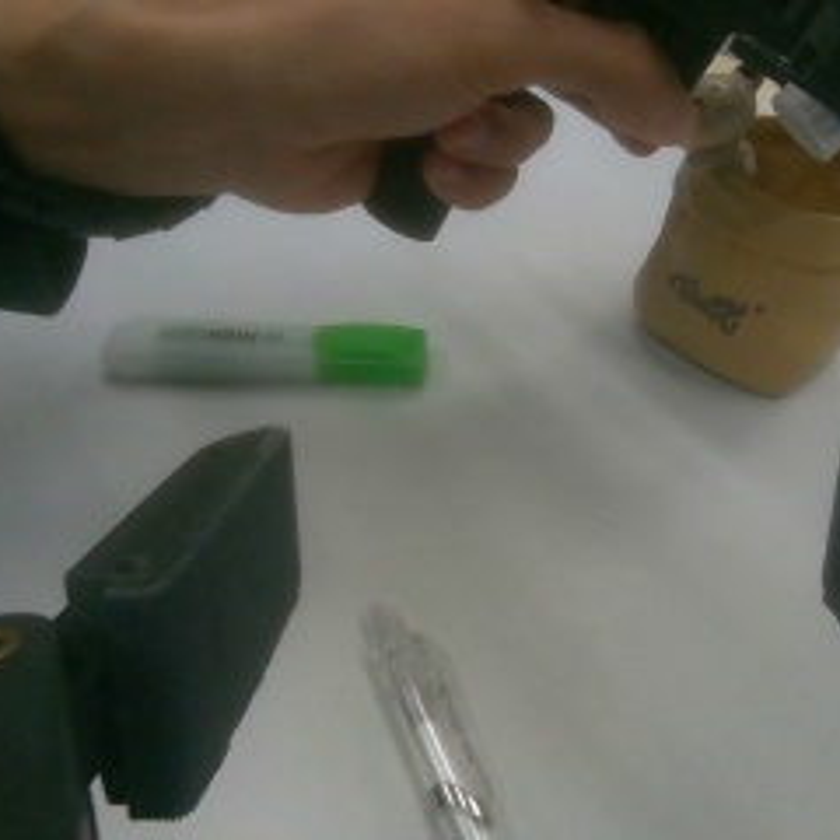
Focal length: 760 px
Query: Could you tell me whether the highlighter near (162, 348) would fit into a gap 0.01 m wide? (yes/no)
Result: No.
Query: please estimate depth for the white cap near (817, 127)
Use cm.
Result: 22.0 cm.
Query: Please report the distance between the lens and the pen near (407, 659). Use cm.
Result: 20.9 cm.
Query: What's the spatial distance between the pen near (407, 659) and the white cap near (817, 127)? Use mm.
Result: 192 mm.
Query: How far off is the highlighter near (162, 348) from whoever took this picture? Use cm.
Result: 28.0 cm.
